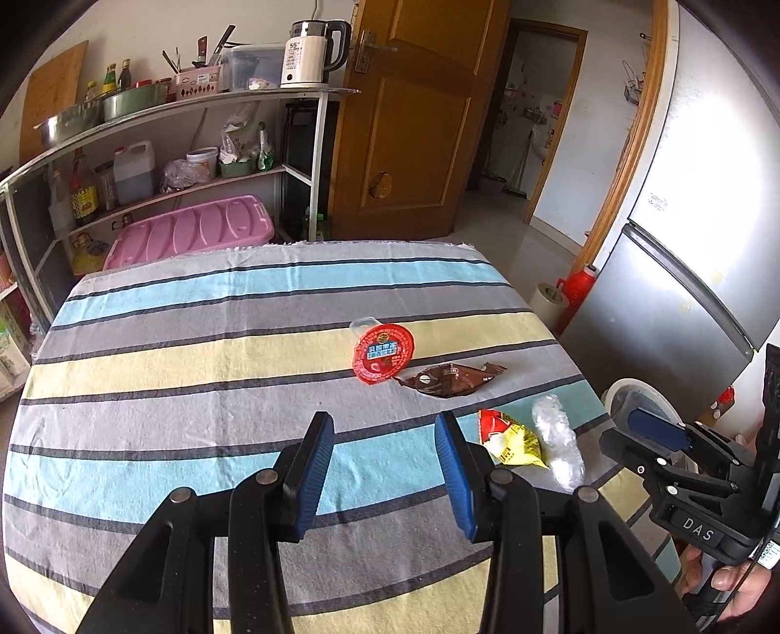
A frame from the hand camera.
Operator: To swap the red-lidded cup and the yellow-red sachet at (512, 439), which way should someone at the camera slide the yellow-red sachet at (512, 439), right or left?
Robot: Left.
Operator: To make the red-lidded cup bump the yellow-red sachet at (512, 439) by a sideways shove, should the shove go rightward or leftward, as the camera sees it?
Robot: Rightward.
Operator: Gust hitting the white trash bin at (619, 390) on its outward-facing side: would it move left or right in the photo?
Robot: Left.
Operator: To grab the white trash bin at (619, 390), should the gripper move toward the left or right side of the image?
Robot: Right.
